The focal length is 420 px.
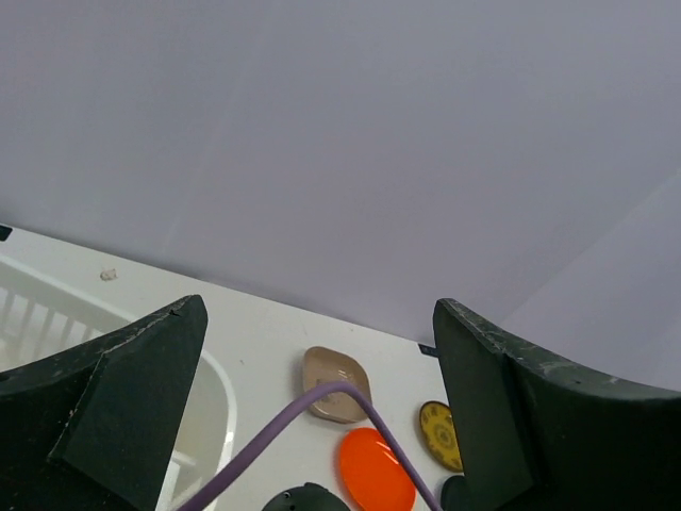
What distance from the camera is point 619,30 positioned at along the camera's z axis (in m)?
0.61

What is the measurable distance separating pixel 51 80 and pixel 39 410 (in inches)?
24.13

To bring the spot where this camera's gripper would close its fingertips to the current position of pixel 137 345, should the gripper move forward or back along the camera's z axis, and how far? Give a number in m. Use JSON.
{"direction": "back", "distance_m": 0.048}

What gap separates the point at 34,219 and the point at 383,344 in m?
0.72

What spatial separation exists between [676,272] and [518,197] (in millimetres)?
322

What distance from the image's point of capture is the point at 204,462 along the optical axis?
1.374 ft

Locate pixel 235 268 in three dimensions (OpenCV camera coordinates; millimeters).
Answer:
(-187, 18, 807)

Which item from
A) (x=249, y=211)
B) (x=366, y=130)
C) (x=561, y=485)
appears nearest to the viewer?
(x=561, y=485)

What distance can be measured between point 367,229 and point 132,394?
2.322ft

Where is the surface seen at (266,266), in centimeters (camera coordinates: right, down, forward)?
(-12.8, 1.4, 81.5)

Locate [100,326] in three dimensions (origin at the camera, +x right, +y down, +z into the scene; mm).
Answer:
(-261, 75, 466)

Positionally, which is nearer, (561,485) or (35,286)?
(561,485)

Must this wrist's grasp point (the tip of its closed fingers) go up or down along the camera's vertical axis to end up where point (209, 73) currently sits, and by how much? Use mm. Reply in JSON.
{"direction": "up", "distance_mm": 266}

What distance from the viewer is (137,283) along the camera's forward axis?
2.360 ft

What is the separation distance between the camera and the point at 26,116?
555mm

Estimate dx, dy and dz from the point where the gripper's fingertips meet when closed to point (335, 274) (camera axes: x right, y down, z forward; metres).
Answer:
(0.012, 0.013, 0.709)

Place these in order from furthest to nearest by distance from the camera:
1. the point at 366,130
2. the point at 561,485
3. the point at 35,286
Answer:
the point at 366,130 → the point at 35,286 → the point at 561,485

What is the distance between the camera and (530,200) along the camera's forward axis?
80.4cm

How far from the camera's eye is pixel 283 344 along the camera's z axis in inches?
31.62

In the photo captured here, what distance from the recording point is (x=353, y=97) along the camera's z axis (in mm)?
614

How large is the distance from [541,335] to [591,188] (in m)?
0.35

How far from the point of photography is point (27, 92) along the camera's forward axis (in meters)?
0.54

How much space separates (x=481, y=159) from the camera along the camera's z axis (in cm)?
72.2

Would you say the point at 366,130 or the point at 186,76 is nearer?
the point at 186,76

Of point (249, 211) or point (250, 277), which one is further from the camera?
point (250, 277)

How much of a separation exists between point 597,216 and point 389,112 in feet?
1.75

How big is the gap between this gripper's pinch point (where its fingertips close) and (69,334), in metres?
0.45
